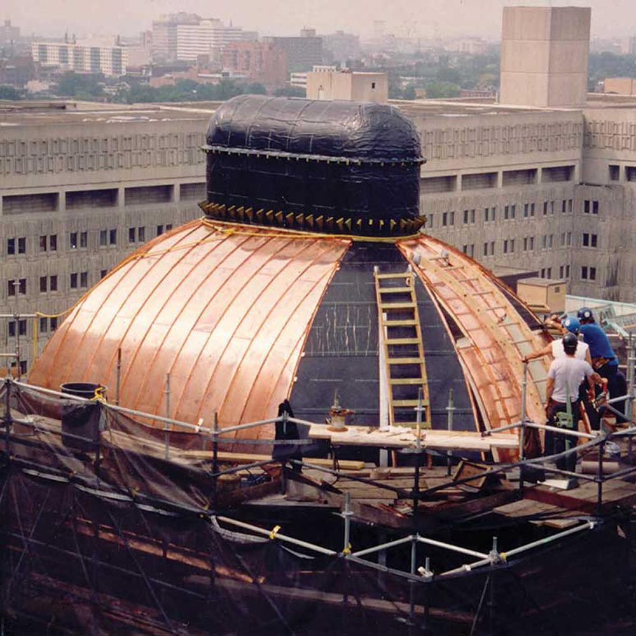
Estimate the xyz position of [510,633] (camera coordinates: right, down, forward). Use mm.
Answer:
(3202, 5256, 31109)

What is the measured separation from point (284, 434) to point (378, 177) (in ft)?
25.3

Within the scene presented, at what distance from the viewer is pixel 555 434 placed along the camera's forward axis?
3397 cm

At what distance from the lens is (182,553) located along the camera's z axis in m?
33.6

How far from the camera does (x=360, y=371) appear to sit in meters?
37.2

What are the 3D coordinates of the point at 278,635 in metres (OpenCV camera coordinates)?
(-0.69, 5.49, 32.34)

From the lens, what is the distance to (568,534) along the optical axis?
105 ft

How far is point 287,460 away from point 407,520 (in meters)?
2.77

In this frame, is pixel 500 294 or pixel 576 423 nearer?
pixel 576 423

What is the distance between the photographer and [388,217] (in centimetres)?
4019

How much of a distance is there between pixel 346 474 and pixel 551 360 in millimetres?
8003

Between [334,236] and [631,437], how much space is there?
885 centimetres

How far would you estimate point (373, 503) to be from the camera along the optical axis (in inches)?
1277

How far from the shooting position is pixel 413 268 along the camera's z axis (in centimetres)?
3925

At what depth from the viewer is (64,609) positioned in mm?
35594

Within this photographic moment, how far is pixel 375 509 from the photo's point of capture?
105ft

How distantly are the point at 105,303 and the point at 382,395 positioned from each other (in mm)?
8174

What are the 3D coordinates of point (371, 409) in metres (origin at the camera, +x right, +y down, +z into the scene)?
(1.04, 1.79, 36.72)

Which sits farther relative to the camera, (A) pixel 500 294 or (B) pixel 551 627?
(A) pixel 500 294

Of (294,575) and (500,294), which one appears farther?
(500,294)

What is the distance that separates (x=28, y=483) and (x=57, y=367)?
230 inches
